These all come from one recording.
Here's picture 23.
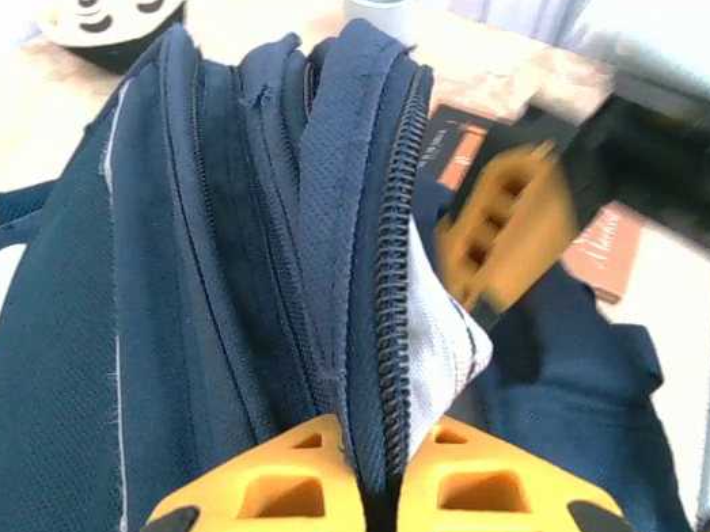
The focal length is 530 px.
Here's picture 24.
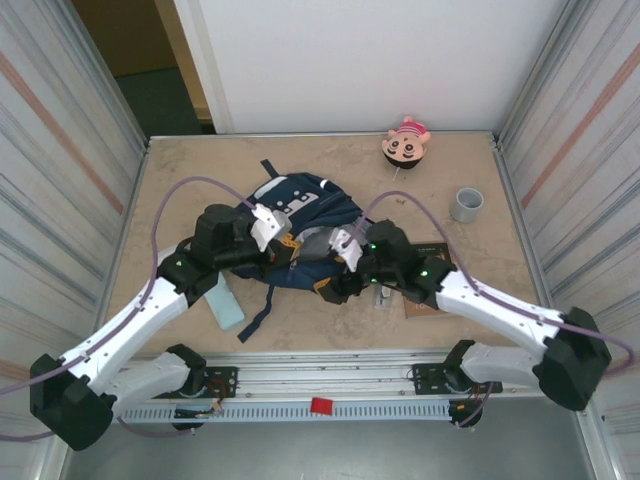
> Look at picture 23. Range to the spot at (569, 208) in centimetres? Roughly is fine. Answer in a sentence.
That's 17cm.
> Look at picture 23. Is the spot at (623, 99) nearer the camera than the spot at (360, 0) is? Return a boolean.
true
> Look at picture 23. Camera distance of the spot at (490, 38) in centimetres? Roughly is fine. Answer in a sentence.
The spot at (490, 38) sits about 62cm away.
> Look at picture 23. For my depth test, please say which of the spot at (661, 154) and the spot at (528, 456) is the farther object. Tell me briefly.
Farther: the spot at (661, 154)
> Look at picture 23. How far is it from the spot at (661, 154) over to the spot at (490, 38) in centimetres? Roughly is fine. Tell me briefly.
Close to 53cm.
